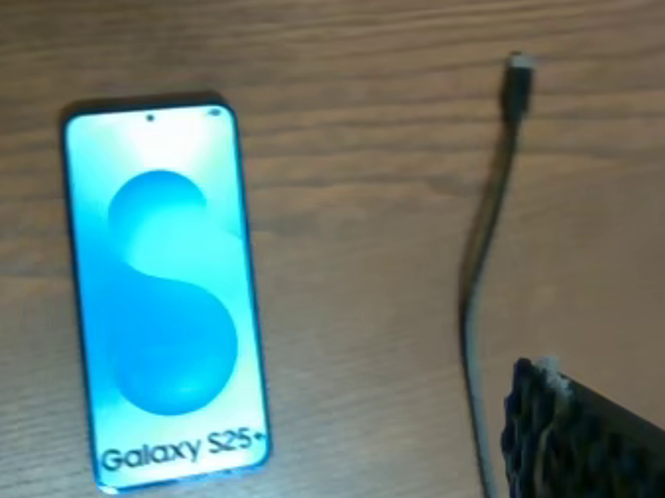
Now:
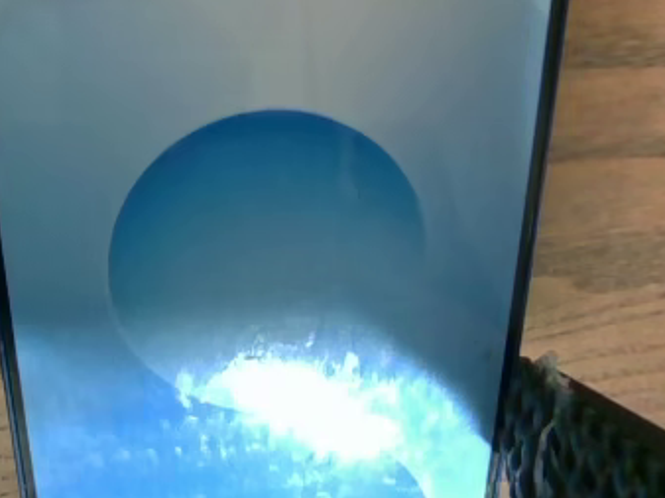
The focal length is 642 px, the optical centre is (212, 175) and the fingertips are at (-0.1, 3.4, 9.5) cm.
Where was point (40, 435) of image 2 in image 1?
[87, 286]
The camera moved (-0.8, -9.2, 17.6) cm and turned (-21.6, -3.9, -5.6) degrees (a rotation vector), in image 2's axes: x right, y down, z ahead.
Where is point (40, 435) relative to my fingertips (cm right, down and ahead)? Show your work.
In image 1: (87, 286)
Lens distortion: small
With the camera's turn undone = (87, 286) rotated by (21.6, 3.9, 5.6) degrees = (133, 31)
Disparity in y = 31 - 435 = -404 px
Pixels from centre = 31 - 175 = -144 px
Depth = (focal length * move down - pixels from centre * move ahead) / disparity = (642 * (-9.2) - (-144) * 17.6) / (-404) = (-5906.4 - (-2534.4)) / (-404) = -3372 / (-404) = 8.3 cm
Right of the camera = (x - centre x) * depth / focal length = (40 - 212) * 8.3 / 642 = -2.2 cm
Down from the camera = (y - centre y) * depth / focal length = (435 - 175) * 8.3 / 642 = 3.4 cm
From the fingertips = (right, down, depth) - fingertips = (-2.2, 3.4, 8.3) - (-0.1, 3.4, 9.5) = (-2.1, 0.0, -1.2) cm
If I closed now, would that point be between the fingertips? maybe
